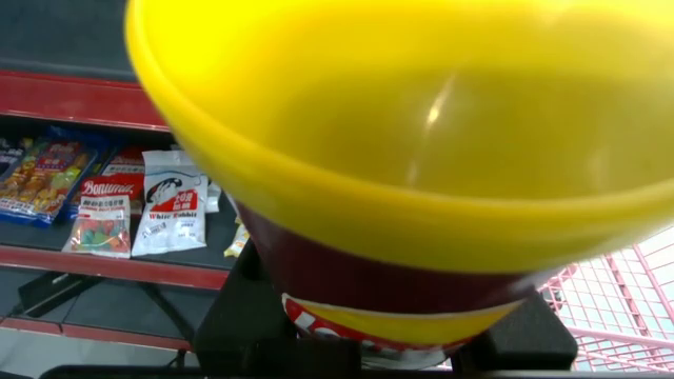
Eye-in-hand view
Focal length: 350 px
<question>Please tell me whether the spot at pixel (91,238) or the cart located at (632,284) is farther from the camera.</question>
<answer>the spot at pixel (91,238)</answer>
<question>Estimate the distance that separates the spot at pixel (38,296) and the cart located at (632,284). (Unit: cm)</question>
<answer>about 138.3 cm</answer>
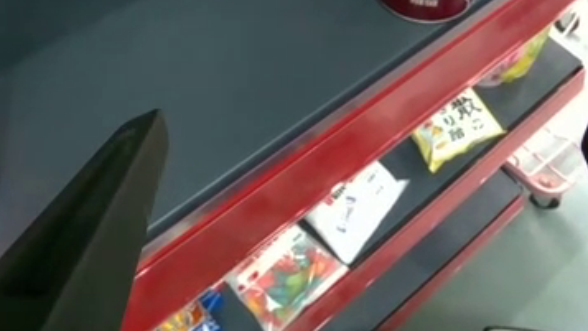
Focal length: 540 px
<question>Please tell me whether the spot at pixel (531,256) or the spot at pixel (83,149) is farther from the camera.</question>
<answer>the spot at pixel (531,256)</answer>
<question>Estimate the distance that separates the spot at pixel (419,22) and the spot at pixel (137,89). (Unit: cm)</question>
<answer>about 16.9 cm</answer>
